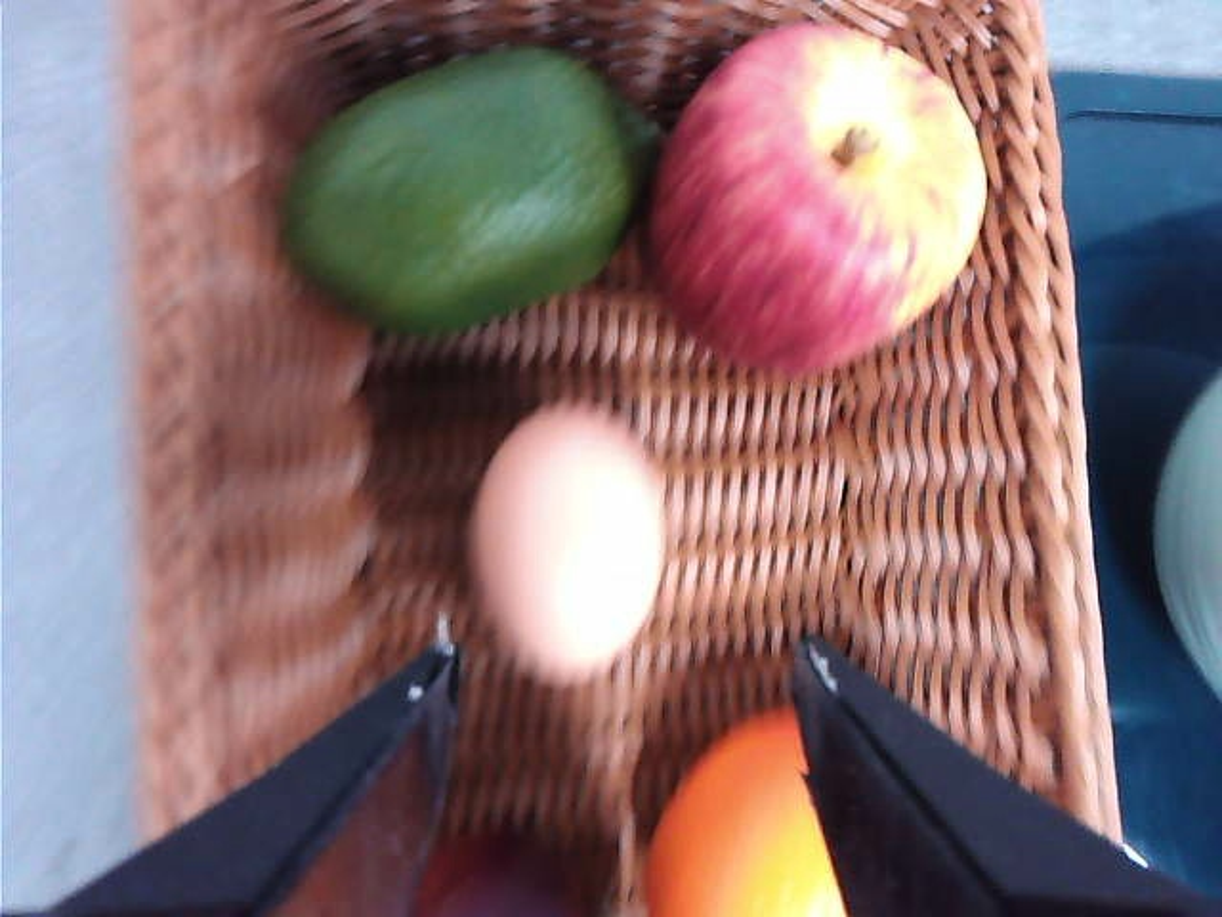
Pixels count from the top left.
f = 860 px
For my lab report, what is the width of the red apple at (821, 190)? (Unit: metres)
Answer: about 0.067 m
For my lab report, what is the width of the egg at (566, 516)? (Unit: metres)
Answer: about 0.044 m
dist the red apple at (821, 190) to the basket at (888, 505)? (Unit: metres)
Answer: about 0.097 m
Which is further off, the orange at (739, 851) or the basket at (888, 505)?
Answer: the basket
